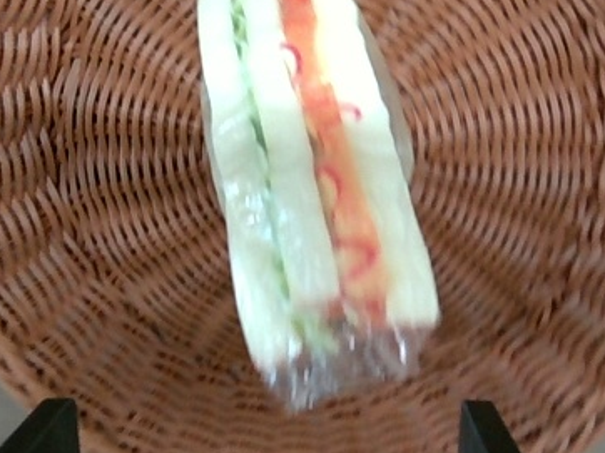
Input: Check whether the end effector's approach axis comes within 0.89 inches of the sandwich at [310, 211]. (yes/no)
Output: no
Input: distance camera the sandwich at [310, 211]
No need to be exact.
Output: About 6 inches from the camera.
